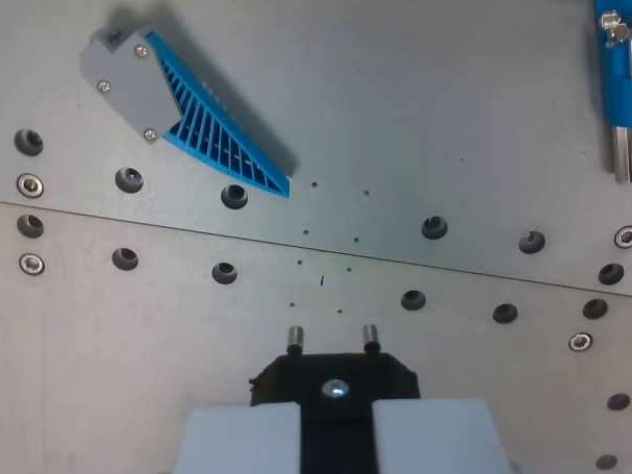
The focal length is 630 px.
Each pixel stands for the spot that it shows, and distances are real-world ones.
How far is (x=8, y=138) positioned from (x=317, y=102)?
201 millimetres

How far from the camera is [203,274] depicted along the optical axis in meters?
0.460

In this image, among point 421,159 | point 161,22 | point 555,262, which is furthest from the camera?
point 555,262

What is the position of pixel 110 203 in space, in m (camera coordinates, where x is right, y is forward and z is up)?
(-0.140, 0.436, 0.023)

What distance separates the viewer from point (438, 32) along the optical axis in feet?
1.267

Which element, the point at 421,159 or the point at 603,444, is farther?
the point at 603,444

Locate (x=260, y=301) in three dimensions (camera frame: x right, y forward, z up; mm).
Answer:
(-41, 471, -48)

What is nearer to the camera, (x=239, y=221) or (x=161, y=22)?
(x=161, y=22)

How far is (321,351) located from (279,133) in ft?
0.582

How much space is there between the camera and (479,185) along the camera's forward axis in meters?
0.431

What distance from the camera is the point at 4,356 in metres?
0.492

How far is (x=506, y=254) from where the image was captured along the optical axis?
1.493 ft

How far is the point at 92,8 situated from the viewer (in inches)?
14.92

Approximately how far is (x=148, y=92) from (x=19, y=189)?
5.33 inches

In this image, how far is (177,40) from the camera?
15.23 inches

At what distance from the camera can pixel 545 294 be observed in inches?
18.53

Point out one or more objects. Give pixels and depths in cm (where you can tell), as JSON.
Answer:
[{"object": "grey metal plate", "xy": [401, 118], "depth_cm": 40.9}, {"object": "blue fixture", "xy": [622, 66], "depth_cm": 37.4}, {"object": "black plug", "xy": [336, 387]}]

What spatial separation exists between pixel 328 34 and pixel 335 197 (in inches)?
4.19
